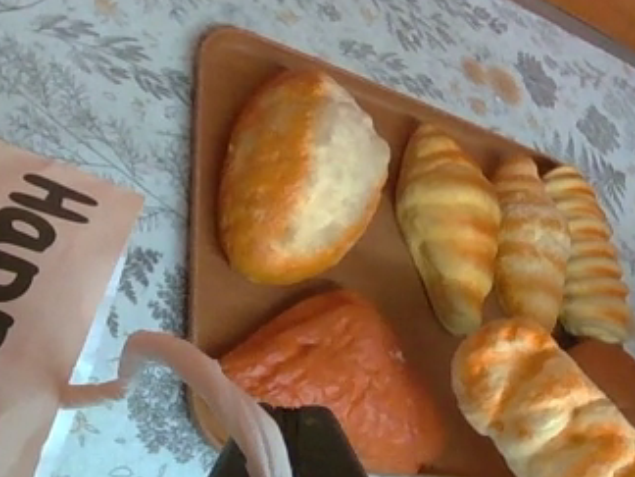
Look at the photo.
[INFO] the point at (226,114) observed depth (centimetres): 46.2
[INFO] range to the point at (438,468) (centimetres): 46.6
[INFO] distance from camera to the point at (571,16) (centimetres): 83.9
